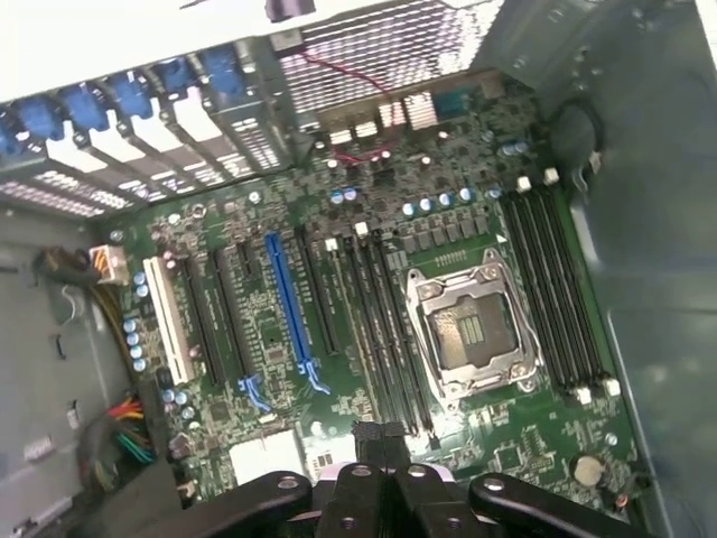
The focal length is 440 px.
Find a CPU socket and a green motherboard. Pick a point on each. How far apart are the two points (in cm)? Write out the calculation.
CPU socket: pixel (476, 339), depth ≈ 30.4 cm
Green motherboard: pixel (289, 268), depth ≈ 30.7 cm
Gap across the image ≈ 13.8 cm
Depth gap = 30.7 - 30.4 = 0.3 cm
Total distance = √(gap across the image² + depth gap²) = √(13.8² + 0.3²) = 13.8 cm
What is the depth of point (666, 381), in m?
0.260
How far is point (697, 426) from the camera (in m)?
0.243
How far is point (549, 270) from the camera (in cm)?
30.7
